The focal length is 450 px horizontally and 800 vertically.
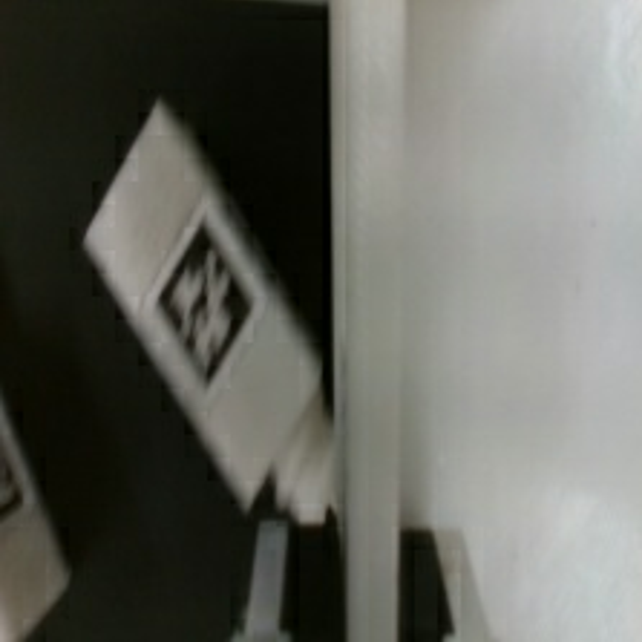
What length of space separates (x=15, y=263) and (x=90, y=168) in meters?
0.03

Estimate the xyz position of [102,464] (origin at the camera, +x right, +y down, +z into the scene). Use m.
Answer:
(-0.076, 0.028, 0.161)

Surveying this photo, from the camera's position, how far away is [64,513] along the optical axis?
6.36 inches

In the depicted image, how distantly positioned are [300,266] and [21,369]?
0.10 meters

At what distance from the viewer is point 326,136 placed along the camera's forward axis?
6.13 inches

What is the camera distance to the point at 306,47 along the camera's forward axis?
154 mm

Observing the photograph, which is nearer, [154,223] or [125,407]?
[154,223]

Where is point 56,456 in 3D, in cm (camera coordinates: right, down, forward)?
(-9.2, 2.7, 16.1)

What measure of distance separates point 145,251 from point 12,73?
0.07m

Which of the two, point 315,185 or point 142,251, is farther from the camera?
point 315,185

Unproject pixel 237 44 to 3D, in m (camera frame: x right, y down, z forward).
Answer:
(-0.028, -0.053, 0.155)

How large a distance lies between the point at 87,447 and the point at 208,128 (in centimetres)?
7.6

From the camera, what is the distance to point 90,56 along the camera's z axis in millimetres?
156

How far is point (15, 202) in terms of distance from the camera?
159 mm

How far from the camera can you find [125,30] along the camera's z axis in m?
0.16

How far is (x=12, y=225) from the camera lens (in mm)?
159

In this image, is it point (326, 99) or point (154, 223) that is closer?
point (154, 223)

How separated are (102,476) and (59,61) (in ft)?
0.27

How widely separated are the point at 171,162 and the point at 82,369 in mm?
63

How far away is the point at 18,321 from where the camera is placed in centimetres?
16.0

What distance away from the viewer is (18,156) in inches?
6.22
